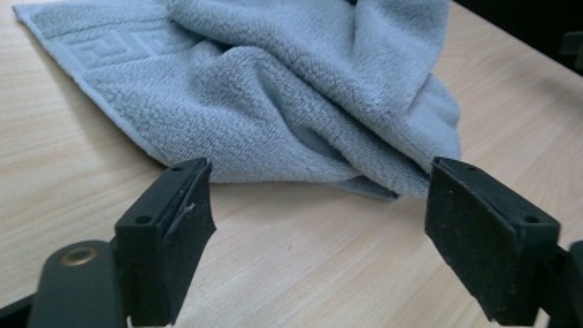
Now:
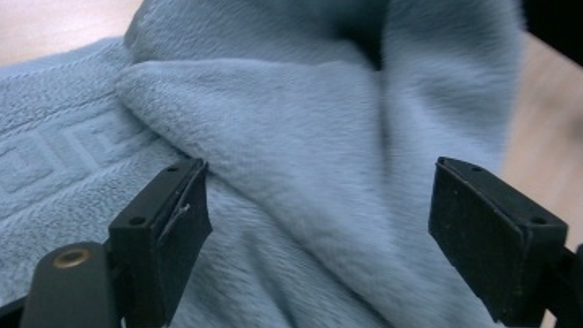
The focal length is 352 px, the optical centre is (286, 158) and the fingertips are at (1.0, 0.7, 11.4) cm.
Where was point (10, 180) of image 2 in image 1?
[100, 50]
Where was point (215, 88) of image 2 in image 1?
[238, 3]
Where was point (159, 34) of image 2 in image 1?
out of view
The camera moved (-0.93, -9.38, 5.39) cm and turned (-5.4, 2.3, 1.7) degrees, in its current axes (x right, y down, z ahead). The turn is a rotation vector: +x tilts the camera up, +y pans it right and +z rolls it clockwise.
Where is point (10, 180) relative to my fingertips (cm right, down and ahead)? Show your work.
Match in image 1: (100, 50)
Lens distortion: small
Without the rotation = (100, 50) rotated by (5.4, -2.3, -1.7) degrees = (71, 16)
Parallax in y = 16 − 180 = -164 px
Pixels from centre = 16 − 158 = -142 px
Depth = (focal length × move down − pixels from centre × move ahead) ÷ parallax = (352 × (-9.38) − (-142) × 5.39) ÷ (-164) = (-3301.76 − (-765.38)) ÷ (-164) = -2536.38 ÷ (-164) = 15.5 cm
Right of the camera = (x − centre x) × depth ÷ focal length = (10 − 286) × 15.5 ÷ 352 = -12.2 cm
Down from the camera = (y − centre y) × depth ÷ focal length = (180 − 158) × 15.5 ÷ 352 = 1.0 cm
From the fingertips = (right, down, depth) − fingertips = (-12.2, 1.0, 15.5) − (1.0, 0.7, 11.4) = (-13.2, 0.3, 4.1) cm
If I closed now, would that point be between the fingertips? no
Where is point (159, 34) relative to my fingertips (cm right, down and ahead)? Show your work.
Match in image 1: out of view, so can't triangulate
Estimated depth ≈ 19.1 cm
Right of the camera = (x − centre x) × depth ÷ focal length = (159 − 286) × 19.1 ÷ 352 = -6.9 cm
Down from the camera = (y − centre y) × depth ÷ focal length = (34 − 158) × 19.1 ÷ 352 = -6.7 cm
From the fingertips = (right, down, depth) − fingertips = (-6.9, -6.7, 19.1) − (1.0, 0.7, 11.4) = (-7.9, -7.4, 7.7) cm
If I closed now, would that point be between the fingertips? no
